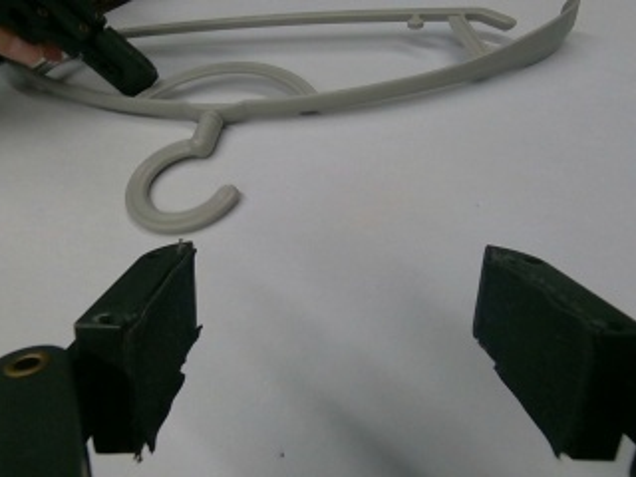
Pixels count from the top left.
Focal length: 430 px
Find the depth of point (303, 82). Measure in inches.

Estimated at 10.6 in.

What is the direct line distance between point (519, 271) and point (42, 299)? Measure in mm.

198 mm

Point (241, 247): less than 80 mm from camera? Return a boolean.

False

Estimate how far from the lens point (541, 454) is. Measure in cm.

Roughly 13.7 cm.

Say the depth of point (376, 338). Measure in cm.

Around 16.6 cm.

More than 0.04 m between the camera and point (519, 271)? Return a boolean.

True

